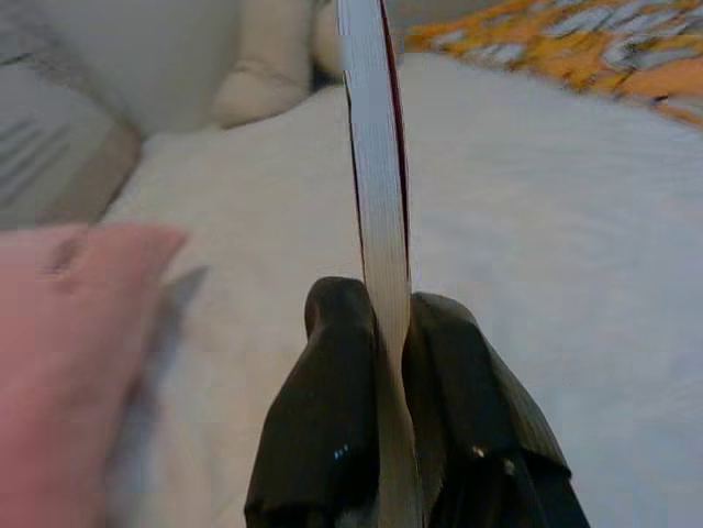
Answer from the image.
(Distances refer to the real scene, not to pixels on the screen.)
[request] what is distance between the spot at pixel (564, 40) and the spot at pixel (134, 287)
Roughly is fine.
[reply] Approx. 84 cm.
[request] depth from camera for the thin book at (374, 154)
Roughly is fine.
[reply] Approx. 8 cm.
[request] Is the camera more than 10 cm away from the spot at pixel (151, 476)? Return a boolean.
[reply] True
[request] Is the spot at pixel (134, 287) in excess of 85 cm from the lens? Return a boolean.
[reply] False
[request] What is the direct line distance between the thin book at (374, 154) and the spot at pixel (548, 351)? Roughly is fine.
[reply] Approx. 27 cm.
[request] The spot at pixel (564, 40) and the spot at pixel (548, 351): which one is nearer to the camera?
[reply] The spot at pixel (548, 351).
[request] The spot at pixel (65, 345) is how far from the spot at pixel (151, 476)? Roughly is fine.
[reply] Approx. 10 cm.
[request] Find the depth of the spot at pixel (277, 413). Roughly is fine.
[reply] Approx. 6 cm.
